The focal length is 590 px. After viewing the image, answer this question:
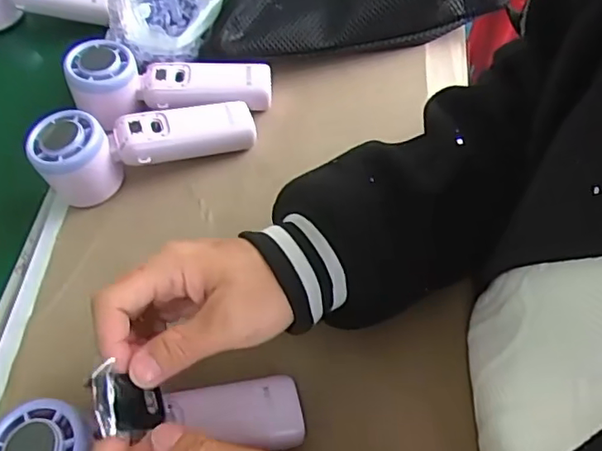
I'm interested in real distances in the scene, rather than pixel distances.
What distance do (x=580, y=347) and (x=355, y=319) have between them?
15.1cm

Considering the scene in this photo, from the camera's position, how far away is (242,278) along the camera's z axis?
307 millimetres

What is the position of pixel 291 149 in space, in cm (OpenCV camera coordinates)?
(-0.8, -6.2, 48.3)

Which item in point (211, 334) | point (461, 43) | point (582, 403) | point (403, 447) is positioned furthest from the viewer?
point (461, 43)

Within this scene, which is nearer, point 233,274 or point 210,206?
point 233,274

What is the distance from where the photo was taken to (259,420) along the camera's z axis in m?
0.34

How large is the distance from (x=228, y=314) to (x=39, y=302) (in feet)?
0.64

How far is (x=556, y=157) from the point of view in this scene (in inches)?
10.38

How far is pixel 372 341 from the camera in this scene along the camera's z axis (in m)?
0.37

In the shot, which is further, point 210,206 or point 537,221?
point 210,206

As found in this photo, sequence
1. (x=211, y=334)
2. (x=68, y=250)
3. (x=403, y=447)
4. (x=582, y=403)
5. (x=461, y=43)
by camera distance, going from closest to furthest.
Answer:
(x=582, y=403)
(x=211, y=334)
(x=403, y=447)
(x=68, y=250)
(x=461, y=43)

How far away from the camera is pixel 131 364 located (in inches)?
11.89

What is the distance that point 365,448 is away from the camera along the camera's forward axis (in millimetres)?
352

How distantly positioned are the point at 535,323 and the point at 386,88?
0.30 m

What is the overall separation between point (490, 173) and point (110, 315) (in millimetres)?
226

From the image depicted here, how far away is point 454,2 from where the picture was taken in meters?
0.53

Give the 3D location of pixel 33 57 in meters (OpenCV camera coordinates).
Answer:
(-0.295, -0.186, 0.647)

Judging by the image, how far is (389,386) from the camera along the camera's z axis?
36.2 centimetres

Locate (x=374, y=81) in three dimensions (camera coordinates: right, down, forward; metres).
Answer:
(0.065, -0.129, 0.523)

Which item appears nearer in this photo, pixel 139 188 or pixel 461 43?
pixel 139 188

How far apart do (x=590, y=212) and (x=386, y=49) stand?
0.34 meters

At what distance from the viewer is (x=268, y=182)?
0.47 m

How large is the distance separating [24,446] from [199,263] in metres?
0.13
